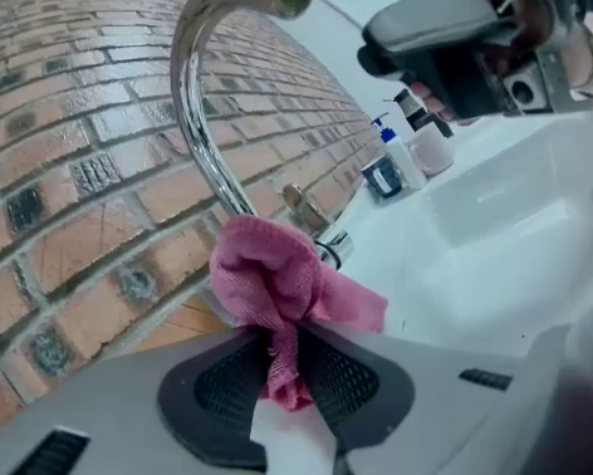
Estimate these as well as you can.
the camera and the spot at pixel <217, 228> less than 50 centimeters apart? Yes.
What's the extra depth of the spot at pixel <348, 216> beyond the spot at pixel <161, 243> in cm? ~22.1 centimeters.
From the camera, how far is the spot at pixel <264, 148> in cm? ~30.7 centimeters.
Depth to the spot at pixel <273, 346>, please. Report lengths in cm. ~9.8 centimeters.
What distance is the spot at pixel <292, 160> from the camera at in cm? ~34.8 centimeters.
